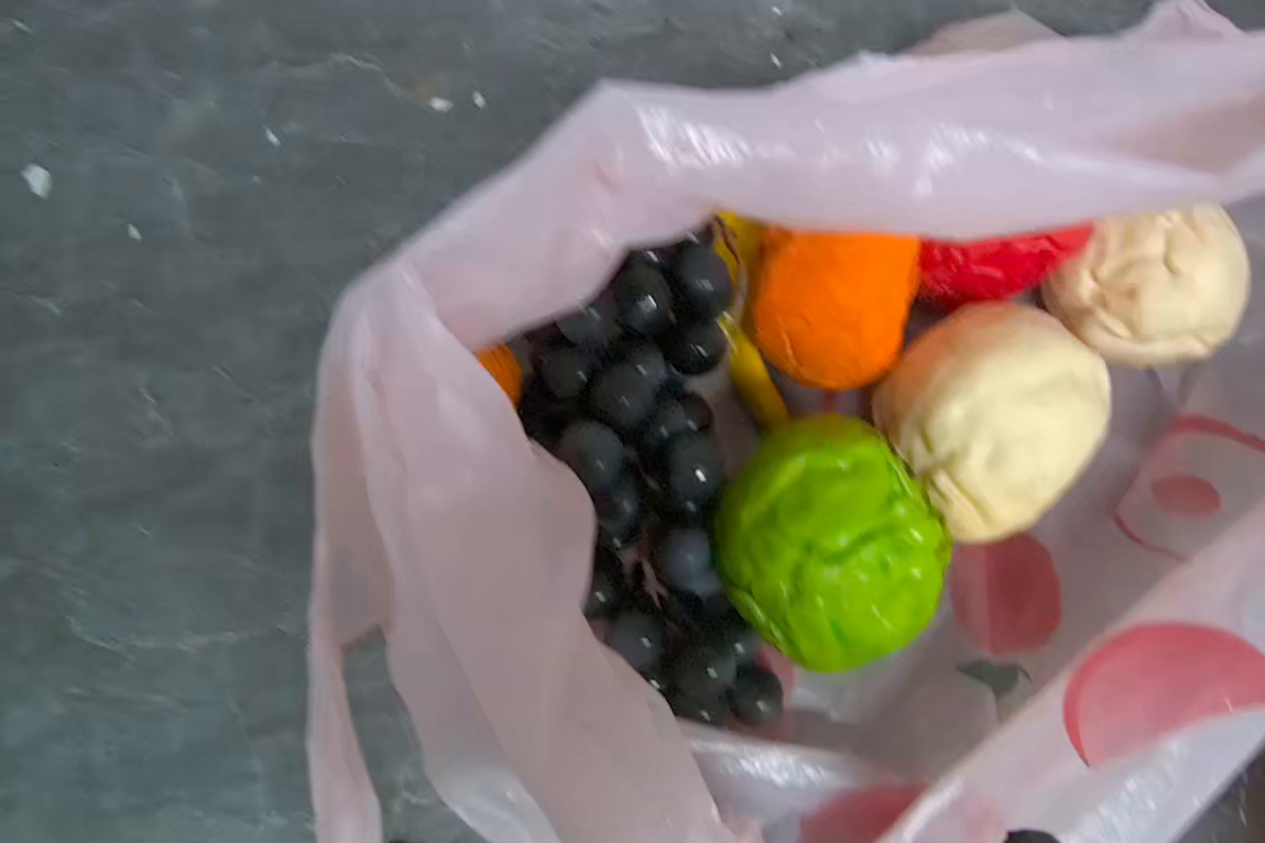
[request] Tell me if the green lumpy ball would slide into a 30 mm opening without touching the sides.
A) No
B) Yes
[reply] A)
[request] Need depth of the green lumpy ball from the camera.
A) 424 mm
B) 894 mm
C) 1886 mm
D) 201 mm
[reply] D)
